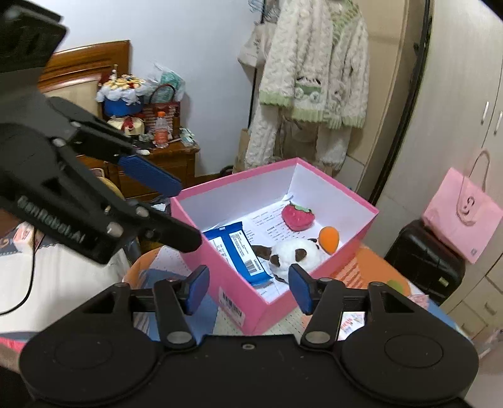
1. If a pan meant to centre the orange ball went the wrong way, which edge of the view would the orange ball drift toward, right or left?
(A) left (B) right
B
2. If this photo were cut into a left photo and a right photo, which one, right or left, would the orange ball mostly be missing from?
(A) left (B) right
A
